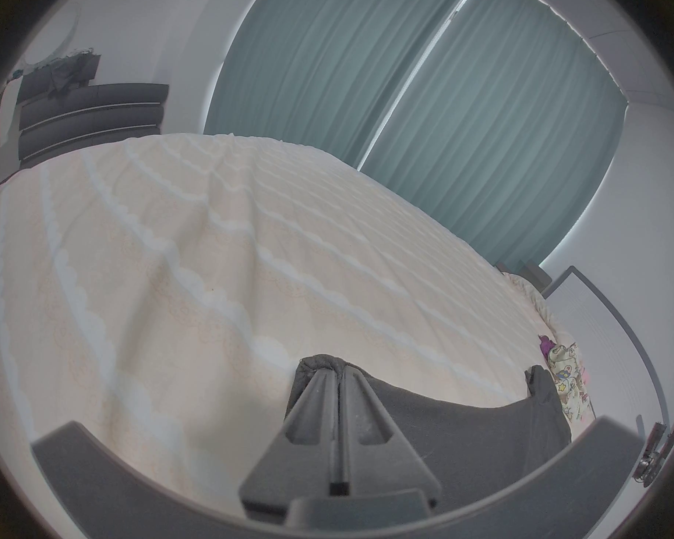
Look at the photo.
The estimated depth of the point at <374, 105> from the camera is 1.07 meters.
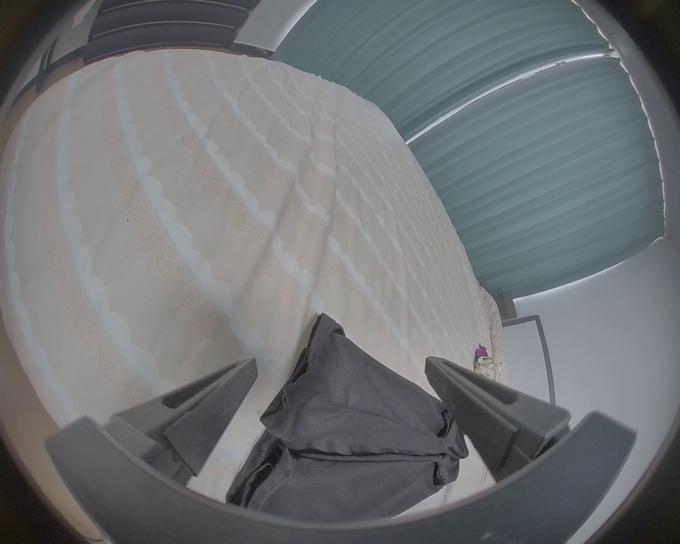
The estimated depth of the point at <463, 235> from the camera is 1.42 meters.
